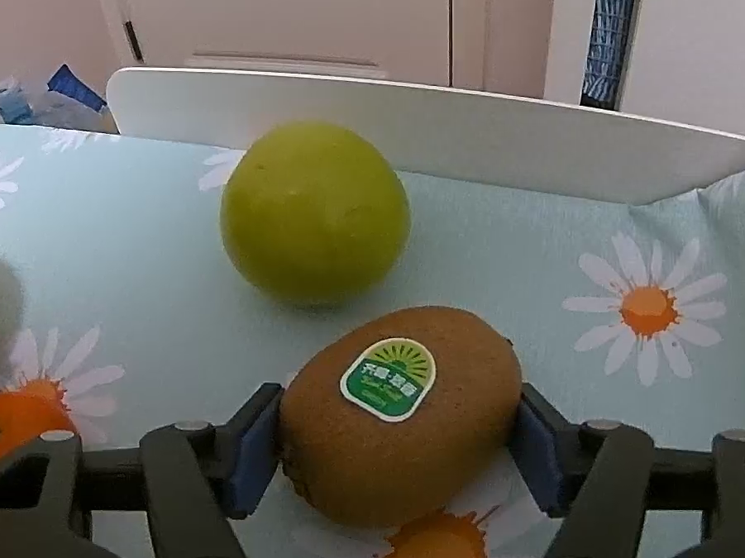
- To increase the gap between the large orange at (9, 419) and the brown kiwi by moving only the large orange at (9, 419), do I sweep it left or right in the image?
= left
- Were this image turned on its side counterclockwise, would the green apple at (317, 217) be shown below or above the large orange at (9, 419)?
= above
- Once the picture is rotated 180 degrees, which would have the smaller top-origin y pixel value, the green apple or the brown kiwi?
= the brown kiwi
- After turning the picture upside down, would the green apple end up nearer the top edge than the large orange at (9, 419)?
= no
